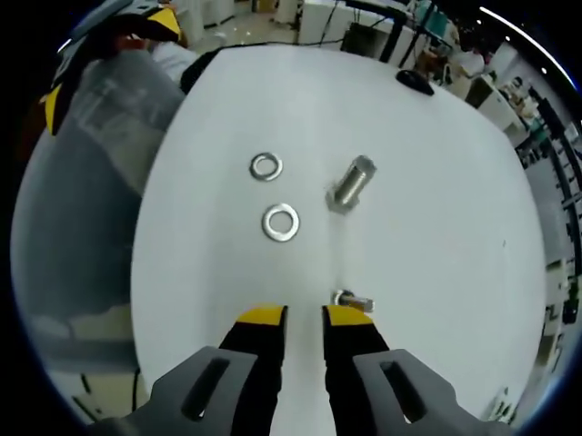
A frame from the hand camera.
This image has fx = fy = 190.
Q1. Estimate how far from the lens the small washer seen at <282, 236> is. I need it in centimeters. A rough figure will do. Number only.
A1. 18

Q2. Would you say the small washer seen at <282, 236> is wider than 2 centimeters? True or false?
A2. true

